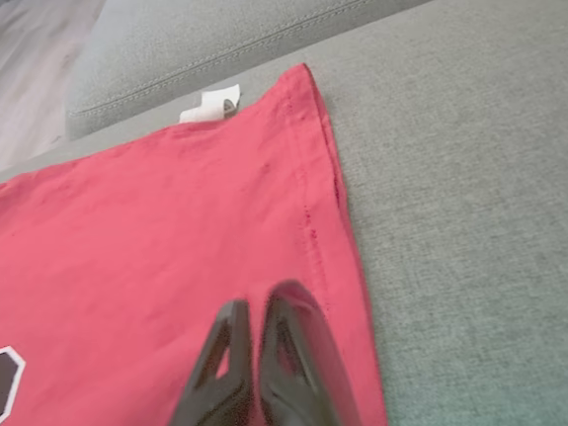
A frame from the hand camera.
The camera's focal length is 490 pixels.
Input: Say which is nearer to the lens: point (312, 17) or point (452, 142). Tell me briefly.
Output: The closer one is point (452, 142).
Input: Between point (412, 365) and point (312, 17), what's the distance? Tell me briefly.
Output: The distance is about 0.411 m.
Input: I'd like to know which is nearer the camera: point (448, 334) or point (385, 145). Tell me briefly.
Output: It looks like point (448, 334) is nearer.
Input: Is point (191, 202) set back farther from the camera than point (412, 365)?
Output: yes
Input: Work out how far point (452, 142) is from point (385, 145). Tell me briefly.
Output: They're about 0.027 m apart.
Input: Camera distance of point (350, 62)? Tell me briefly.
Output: Looks like 0.300 m.
